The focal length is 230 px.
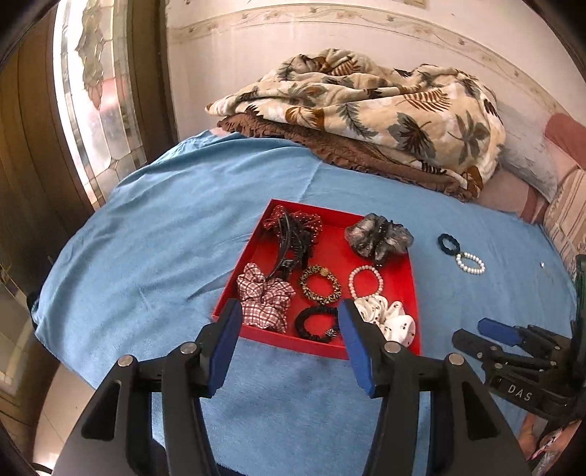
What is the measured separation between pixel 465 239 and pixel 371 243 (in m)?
0.281

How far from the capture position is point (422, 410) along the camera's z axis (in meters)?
0.172

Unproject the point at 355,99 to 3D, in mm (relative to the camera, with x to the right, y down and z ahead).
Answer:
(177, -403, 509)

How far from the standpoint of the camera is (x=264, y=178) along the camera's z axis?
0.506 meters

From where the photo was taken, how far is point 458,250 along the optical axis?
0.358m

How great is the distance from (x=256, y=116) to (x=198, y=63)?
59.6 cm

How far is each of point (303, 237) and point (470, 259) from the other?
0.353 metres

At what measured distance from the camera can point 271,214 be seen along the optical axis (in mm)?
369

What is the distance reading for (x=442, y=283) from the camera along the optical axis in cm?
31.0

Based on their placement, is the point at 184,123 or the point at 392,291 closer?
the point at 392,291

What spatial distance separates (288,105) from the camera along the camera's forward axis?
553 mm

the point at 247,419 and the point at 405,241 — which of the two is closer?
the point at 247,419

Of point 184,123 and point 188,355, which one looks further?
point 184,123

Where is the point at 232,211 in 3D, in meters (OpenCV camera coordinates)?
(-0.108, -0.063, 0.404)

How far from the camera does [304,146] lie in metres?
0.590

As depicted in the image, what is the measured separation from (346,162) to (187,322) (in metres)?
0.545

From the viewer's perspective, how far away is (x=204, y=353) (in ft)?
0.247

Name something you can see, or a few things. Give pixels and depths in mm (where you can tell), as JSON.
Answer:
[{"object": "checked scrunchie", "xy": [264, 296], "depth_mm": 246}, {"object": "pearl bracelet", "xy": [366, 282]}, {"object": "leaf-print blanket", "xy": [366, 110], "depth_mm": 493}, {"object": "leopard-print hair tie", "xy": [321, 285]}, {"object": "grey sheer scrunchie", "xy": [379, 236], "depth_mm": 320}, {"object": "black hair tie", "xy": [317, 324]}]
